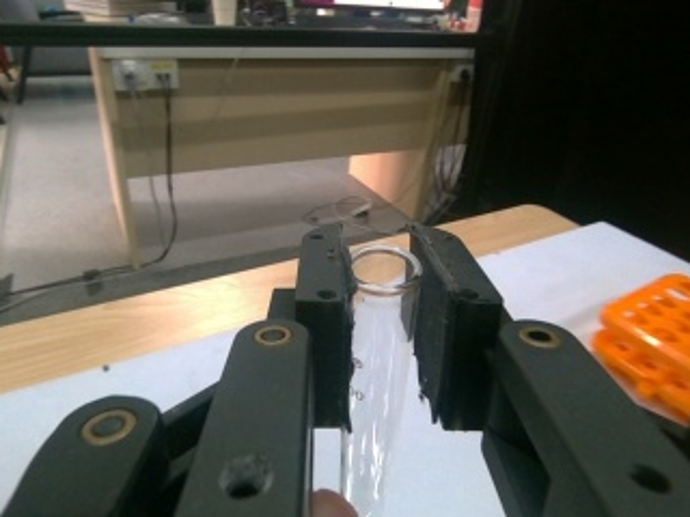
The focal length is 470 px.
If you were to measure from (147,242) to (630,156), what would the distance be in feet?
5.007

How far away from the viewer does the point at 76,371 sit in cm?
34.4

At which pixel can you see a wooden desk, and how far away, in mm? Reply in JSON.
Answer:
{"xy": [272, 108], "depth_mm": 1516}

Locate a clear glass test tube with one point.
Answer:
(378, 360)

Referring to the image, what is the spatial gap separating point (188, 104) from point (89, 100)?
7.988ft

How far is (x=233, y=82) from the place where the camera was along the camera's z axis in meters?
1.407

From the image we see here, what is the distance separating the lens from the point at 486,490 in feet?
0.912

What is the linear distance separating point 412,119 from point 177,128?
2.870 feet

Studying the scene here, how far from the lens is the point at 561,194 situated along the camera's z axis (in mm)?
1365

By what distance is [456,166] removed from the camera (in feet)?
6.123

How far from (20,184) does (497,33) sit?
204.8 centimetres

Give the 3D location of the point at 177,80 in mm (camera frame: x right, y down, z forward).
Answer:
(-481, -512, 1326)

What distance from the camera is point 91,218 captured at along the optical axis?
1.846m

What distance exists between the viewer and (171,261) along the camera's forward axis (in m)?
1.600

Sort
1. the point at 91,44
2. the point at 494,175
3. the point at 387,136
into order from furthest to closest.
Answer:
the point at 387,136 > the point at 494,175 > the point at 91,44

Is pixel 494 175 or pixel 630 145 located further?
pixel 494 175

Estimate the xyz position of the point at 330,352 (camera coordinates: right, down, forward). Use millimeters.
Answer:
(-3, 17, 83)

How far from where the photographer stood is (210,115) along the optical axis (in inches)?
56.22

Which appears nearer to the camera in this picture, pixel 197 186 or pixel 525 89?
pixel 525 89
